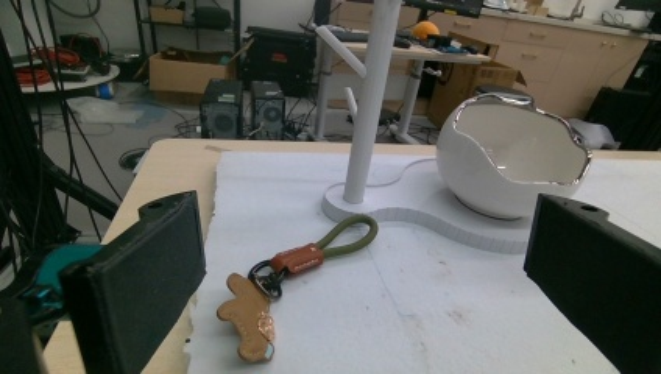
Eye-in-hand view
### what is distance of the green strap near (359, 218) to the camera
308 mm.

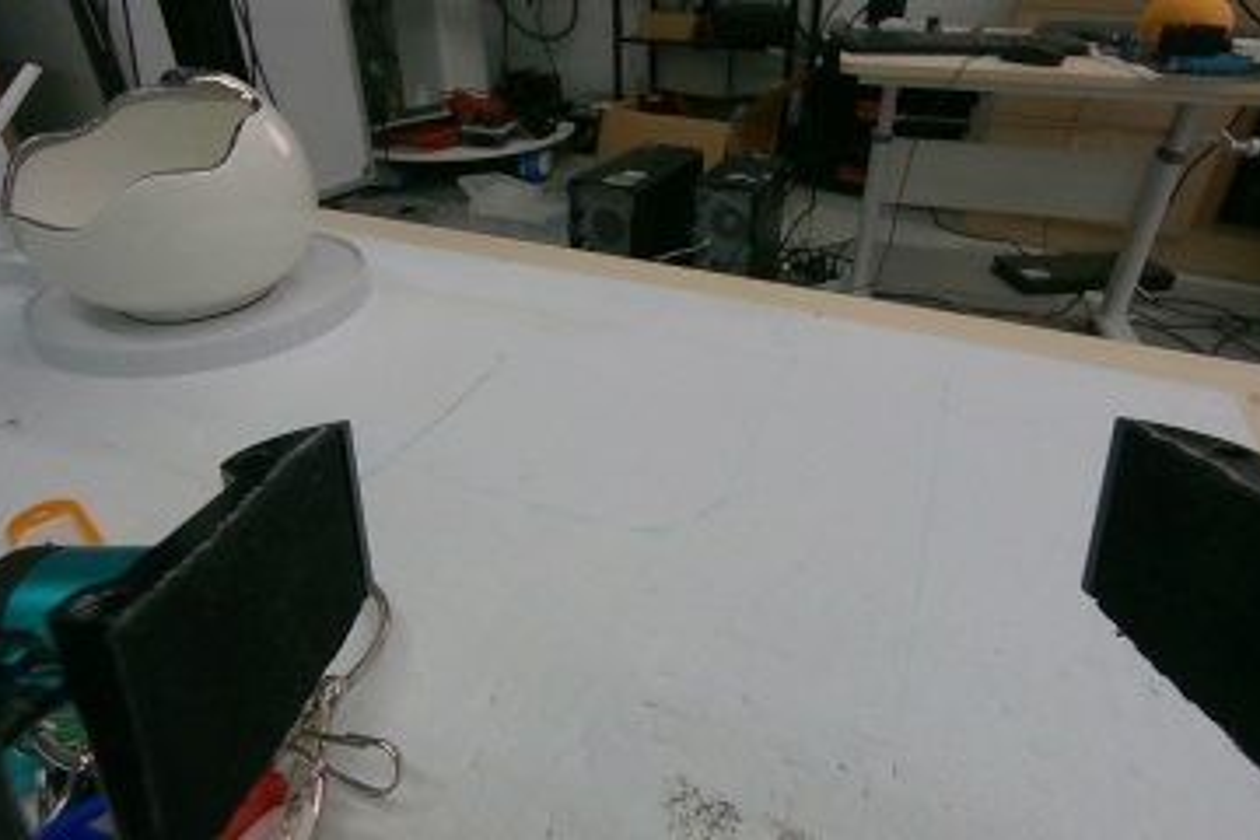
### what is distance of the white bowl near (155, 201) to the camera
318 mm.

